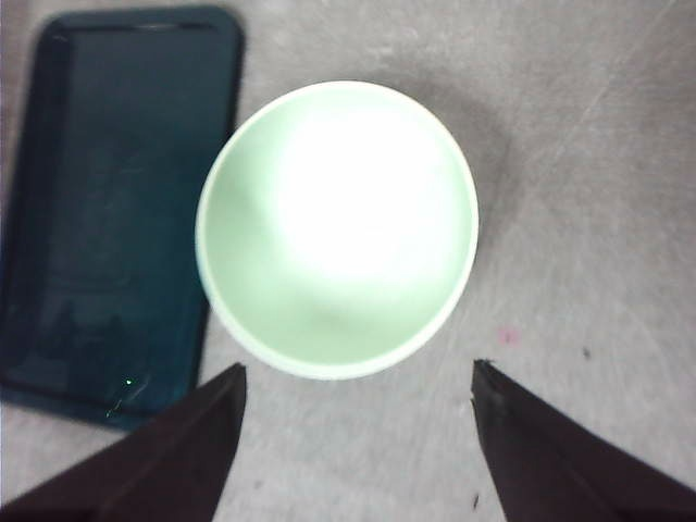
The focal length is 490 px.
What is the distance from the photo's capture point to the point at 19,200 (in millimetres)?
338

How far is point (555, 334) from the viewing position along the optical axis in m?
0.25

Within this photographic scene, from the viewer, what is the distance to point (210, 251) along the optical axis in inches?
9.79

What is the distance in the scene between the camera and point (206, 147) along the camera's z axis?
30.5 centimetres

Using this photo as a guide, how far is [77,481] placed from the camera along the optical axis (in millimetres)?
74

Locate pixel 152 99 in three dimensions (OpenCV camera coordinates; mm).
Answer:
(-132, -103, 318)

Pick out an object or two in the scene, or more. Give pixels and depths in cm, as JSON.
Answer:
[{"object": "tray", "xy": [110, 208], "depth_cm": 32.0}, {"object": "bowl", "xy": [338, 228], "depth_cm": 28.5}]

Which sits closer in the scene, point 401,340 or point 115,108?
point 401,340

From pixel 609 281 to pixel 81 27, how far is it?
1.203 ft

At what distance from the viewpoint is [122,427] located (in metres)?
0.30

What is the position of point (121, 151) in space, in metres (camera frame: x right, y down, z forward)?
(-0.153, -0.070, 0.321)

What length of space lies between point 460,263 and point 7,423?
1.063 ft

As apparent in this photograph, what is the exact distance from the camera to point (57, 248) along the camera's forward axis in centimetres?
32.8

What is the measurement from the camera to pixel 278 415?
285 millimetres

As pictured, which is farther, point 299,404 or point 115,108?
point 115,108

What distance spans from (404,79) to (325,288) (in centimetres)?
12.8

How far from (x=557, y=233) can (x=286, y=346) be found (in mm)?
149

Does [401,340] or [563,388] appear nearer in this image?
[401,340]
